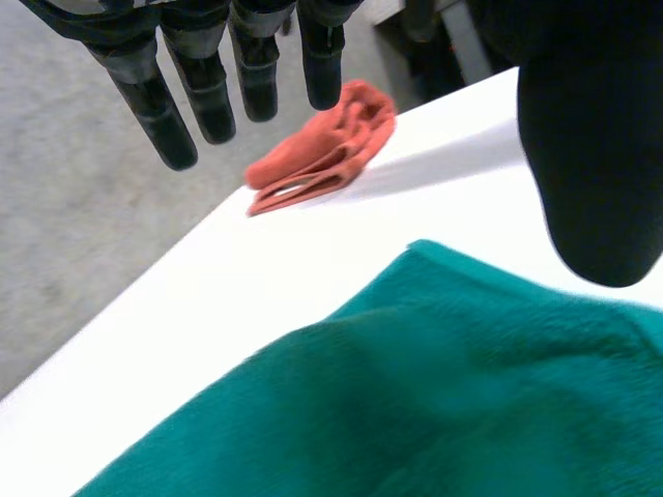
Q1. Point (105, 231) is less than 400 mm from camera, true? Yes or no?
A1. No

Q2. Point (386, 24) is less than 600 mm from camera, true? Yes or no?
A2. No

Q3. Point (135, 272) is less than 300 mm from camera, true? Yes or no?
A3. No

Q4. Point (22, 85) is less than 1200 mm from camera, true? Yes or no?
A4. Yes

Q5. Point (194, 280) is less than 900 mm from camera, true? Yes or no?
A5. Yes

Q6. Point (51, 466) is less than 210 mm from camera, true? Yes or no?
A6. No

